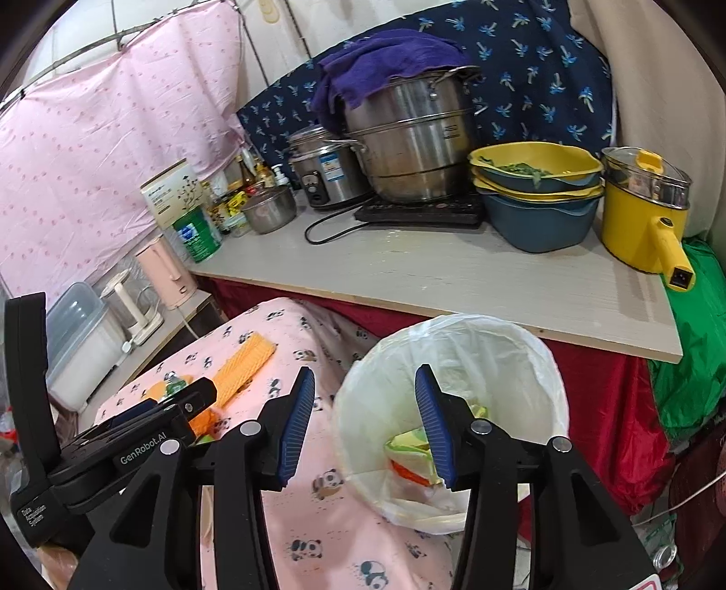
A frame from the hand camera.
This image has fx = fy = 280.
Does the camera see pixel 344,222 from a shorter distance than pixel 216,302? Yes or no?
Yes
What's the depth of pixel 273,529 in this frame in cm? Round it. Digits only.
21
Give me the depth of pixel 490,159. Use cm. Round it. Digits only.
44
Let me check the distance from pixel 490,159 to pixel 273,529. Use cm. Round it. Digits only.
65
How far into the scene is pixel 586,437, counting from the camera in cm? Round it. Digits only.
39
For this image, determine the depth of pixel 268,362. Use cm. Round it. Digits only.
42
How long would a straight line from pixel 216,302 to pixel 586,437 be in cm? Round it. Digits only.
107
Estimate how far from the lens pixel 342,141 is. Use cm. Round it. Digits only.
47
